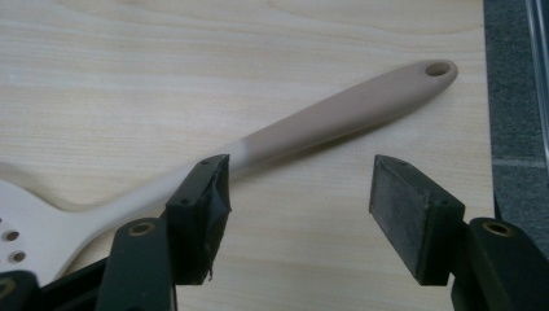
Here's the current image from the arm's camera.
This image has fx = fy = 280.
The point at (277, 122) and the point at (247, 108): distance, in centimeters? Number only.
2.5
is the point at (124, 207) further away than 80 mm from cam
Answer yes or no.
yes
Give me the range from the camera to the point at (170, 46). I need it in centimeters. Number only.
18.2
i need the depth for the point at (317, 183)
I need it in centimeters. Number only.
16.1
